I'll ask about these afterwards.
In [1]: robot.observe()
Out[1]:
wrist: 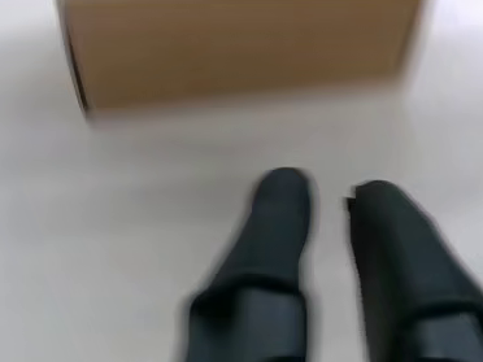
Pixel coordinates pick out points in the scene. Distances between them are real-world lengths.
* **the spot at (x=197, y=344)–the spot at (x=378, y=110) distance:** 181 millimetres.
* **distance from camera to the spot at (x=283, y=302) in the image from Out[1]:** 70 millimetres.
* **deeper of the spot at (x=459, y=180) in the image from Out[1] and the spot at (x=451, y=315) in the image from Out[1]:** The spot at (x=459, y=180) in the image from Out[1].
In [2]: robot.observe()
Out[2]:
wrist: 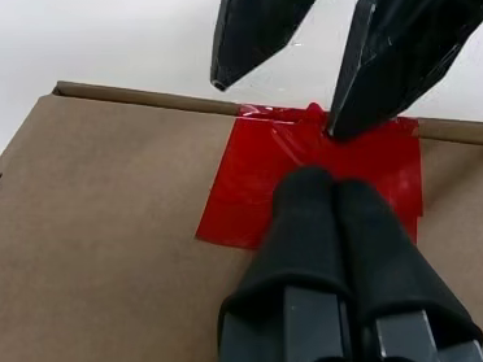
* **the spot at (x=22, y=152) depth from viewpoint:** 130 millimetres.
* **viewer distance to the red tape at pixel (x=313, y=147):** 123 millimetres.
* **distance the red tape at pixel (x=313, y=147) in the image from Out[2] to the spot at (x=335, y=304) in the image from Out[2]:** 66 millimetres.
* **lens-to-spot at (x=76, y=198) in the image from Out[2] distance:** 120 millimetres.
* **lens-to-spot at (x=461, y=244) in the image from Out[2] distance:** 103 millimetres.
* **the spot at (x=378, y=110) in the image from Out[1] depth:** 227 millimetres.
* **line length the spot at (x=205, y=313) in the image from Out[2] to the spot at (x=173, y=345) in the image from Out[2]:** 8 millimetres.
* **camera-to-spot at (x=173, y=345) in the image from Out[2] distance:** 93 millimetres.
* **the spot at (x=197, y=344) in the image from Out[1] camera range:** 68 millimetres.
